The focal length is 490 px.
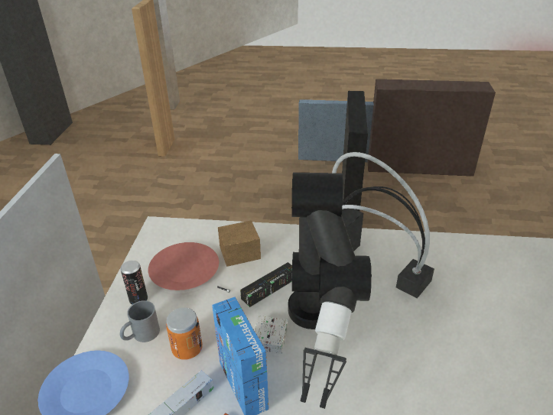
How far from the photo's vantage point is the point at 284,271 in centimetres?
145.4

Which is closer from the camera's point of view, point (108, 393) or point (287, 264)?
point (108, 393)

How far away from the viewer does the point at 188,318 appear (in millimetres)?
1215

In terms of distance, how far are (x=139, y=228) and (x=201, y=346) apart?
1649 mm

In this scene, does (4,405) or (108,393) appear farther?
(4,405)

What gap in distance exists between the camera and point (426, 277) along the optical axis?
140.6cm

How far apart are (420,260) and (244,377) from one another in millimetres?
644

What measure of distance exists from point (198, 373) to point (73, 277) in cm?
82.4

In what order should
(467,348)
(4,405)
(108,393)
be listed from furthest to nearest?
(4,405)
(467,348)
(108,393)

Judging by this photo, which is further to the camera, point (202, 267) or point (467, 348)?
point (202, 267)

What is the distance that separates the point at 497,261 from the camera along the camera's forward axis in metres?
1.53

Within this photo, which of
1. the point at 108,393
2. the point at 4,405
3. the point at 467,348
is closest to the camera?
the point at 108,393

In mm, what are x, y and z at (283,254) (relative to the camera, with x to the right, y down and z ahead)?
(22, 153, 1574)

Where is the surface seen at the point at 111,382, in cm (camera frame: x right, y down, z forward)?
(-40.4, 42.9, 120.0)

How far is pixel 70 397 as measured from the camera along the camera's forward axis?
116.8 centimetres

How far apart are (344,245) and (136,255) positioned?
30.54 inches

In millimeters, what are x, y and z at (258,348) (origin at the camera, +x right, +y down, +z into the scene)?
(-38, 294, 1017)

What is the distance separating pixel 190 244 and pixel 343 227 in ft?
2.15

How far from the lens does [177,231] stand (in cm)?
168.1

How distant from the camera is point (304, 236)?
1177mm

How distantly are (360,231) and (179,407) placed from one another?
765mm

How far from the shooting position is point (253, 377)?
41.03 inches

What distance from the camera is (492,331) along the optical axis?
51.67 inches
